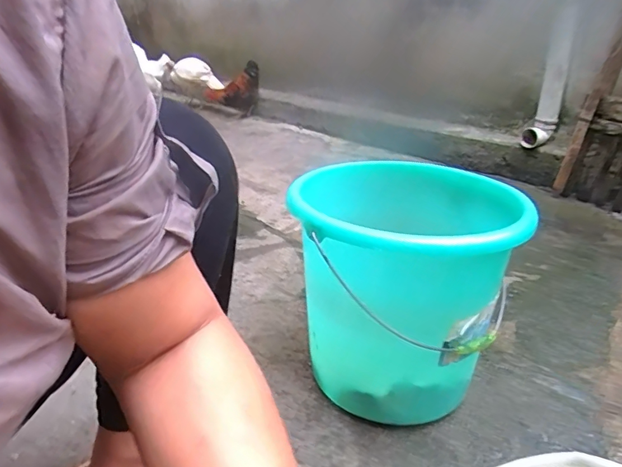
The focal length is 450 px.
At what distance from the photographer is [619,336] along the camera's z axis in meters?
1.038

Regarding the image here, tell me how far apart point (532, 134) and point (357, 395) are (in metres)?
1.559

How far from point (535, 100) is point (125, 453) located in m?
1.781

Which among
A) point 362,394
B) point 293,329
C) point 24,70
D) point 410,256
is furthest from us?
point 293,329

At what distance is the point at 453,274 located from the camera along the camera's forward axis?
20.33 inches

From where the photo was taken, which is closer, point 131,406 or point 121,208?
point 121,208

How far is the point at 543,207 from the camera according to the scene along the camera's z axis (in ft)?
5.515

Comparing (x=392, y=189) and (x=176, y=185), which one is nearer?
(x=176, y=185)

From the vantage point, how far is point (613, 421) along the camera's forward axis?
27.27 inches

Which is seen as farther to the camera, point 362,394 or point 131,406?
point 362,394

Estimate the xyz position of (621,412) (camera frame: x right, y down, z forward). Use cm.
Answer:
(50.1, 28.9, 72.3)

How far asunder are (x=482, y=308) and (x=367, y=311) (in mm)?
159

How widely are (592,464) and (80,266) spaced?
0.697 m

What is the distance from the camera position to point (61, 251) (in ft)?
0.683

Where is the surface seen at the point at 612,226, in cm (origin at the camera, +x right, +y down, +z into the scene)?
(103.7, -2.4, 153.7)

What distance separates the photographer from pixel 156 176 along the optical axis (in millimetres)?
248

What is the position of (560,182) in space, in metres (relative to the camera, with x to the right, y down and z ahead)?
(0.973, -0.197, 1.742)

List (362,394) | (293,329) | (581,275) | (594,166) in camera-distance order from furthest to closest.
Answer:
(594,166) → (581,275) → (293,329) → (362,394)

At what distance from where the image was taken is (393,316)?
0.555 metres

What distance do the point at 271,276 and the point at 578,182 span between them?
1284 millimetres

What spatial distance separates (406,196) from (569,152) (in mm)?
1229

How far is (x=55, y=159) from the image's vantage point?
18.3 centimetres

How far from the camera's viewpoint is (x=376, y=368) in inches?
24.11
